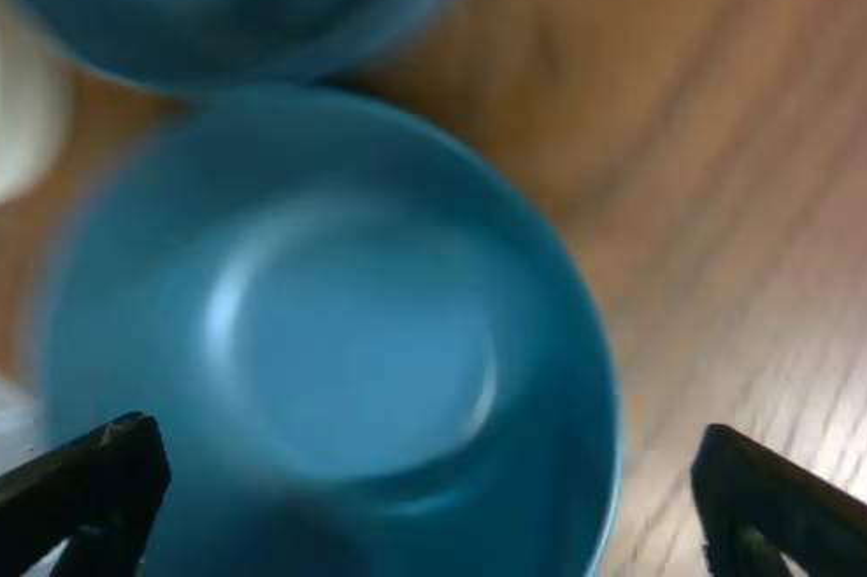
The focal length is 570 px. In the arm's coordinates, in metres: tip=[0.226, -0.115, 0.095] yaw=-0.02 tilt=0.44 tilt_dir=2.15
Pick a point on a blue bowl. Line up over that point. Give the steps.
Blue bowl: pixel (315, 299)
Spot straight below the gripper: (499, 343)
Offset right in the image: about -0.068 m
Offset up in the image: about 0.012 m
Image right, in the arm's axes = (cos(yaw), sin(yaw)) = (cos(-0.02), sin(-0.02)) = (1.000, -0.020)
Image up, in the arm's axes = (-sin(yaw), cos(yaw)) = (0.020, 1.000)
Move = offset right * image right + offset up * image up = -0.068 * (1.000, -0.020) + 0.012 * (0.020, 1.000) = (-0.068, 0.013) m
Goal = tip + move = (0.226, -0.115) + (-0.068, 0.013) = (0.158, -0.102) m
Distance to move = sqrt((-0.068)^2 + 0.013^2) = 0.069 m
Lined up before the move (within 0.02 m)? 0.069 >= 0.02, so no
